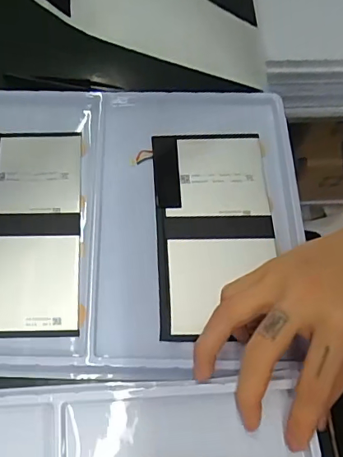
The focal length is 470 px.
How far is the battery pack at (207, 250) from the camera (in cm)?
36.9
